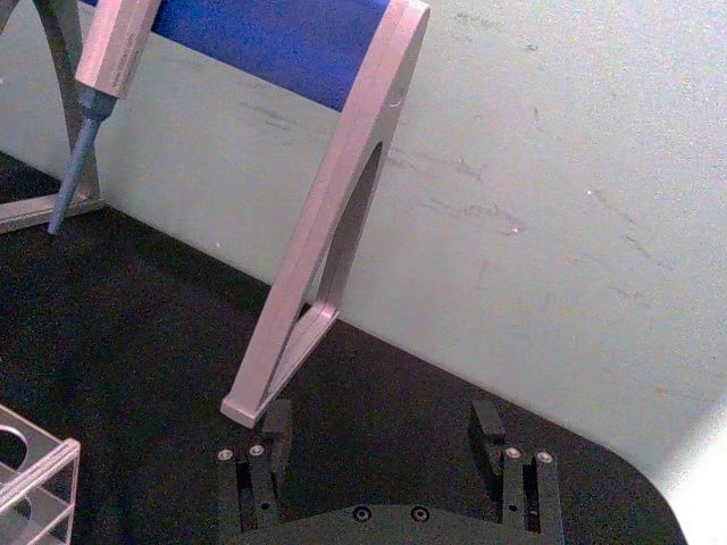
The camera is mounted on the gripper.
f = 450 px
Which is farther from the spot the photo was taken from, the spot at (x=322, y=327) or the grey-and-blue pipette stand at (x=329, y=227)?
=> the spot at (x=322, y=327)
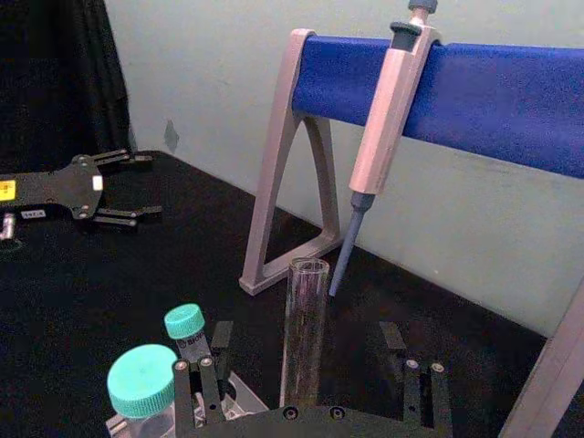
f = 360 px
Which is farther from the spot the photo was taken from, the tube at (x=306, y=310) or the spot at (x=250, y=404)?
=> the spot at (x=250, y=404)
